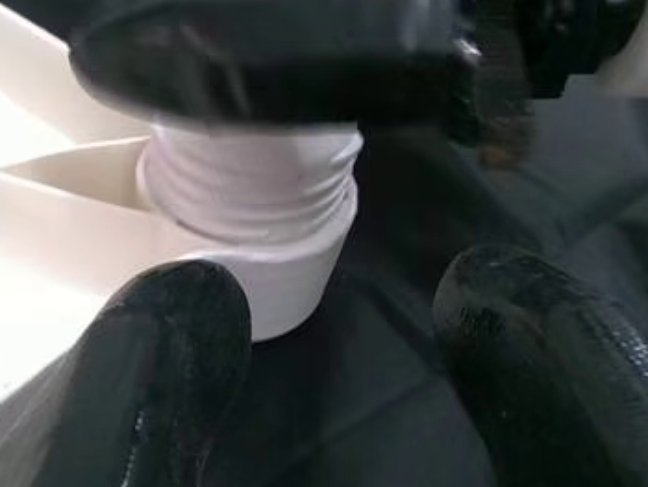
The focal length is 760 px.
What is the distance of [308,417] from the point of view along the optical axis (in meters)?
0.175

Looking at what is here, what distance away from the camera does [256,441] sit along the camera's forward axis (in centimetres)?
16.7

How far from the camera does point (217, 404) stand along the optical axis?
84 mm

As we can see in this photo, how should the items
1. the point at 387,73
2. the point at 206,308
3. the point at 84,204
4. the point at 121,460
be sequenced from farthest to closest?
the point at 84,204
the point at 387,73
the point at 206,308
the point at 121,460

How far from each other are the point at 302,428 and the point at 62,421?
0.116 meters

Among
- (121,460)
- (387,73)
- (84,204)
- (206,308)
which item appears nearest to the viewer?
(121,460)

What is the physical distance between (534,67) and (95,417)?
101 millimetres

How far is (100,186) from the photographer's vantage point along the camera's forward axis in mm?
180

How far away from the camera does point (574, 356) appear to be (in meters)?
0.069

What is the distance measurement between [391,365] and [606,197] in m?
0.122

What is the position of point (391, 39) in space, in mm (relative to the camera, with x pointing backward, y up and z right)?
(-117, 32, 10)

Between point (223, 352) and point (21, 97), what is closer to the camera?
point (223, 352)

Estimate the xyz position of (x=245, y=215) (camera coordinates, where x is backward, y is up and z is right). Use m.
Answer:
(-0.161, 0.006, -0.017)

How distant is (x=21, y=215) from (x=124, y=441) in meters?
0.127

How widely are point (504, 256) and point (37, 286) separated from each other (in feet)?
0.407

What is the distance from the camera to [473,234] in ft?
0.785

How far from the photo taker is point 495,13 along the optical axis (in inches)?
4.84

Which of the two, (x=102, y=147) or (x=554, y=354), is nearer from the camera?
(x=554, y=354)

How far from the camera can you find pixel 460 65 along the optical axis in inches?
4.72

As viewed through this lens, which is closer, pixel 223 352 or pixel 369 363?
pixel 223 352

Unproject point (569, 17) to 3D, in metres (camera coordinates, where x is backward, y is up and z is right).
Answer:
(-0.126, 0.038, 0.041)

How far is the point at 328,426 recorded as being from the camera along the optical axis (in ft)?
0.573

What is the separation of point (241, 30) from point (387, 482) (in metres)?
0.104
